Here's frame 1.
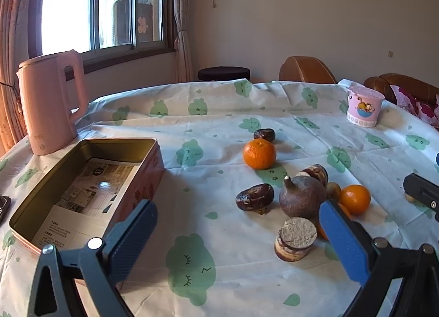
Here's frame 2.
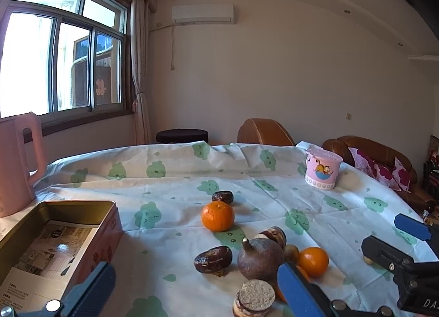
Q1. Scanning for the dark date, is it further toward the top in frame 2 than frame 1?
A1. No

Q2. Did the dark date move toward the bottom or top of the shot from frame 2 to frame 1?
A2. Top

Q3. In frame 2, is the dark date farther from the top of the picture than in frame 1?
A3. Yes

